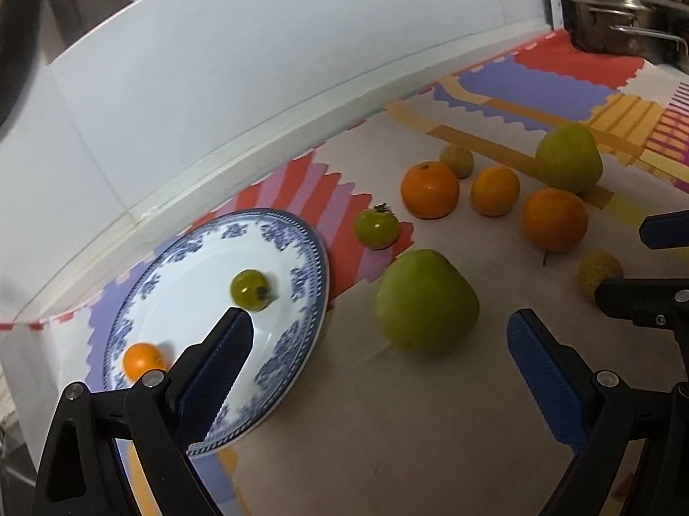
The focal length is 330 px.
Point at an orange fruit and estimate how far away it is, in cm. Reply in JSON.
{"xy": [429, 184], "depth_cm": 21.3}
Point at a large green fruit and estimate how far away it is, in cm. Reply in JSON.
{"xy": [429, 306], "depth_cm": 13.0}
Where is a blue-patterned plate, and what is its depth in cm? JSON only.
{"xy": [181, 294], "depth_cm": 23.1}
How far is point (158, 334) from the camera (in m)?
0.20
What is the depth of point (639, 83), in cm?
31.4
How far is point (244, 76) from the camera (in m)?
0.28
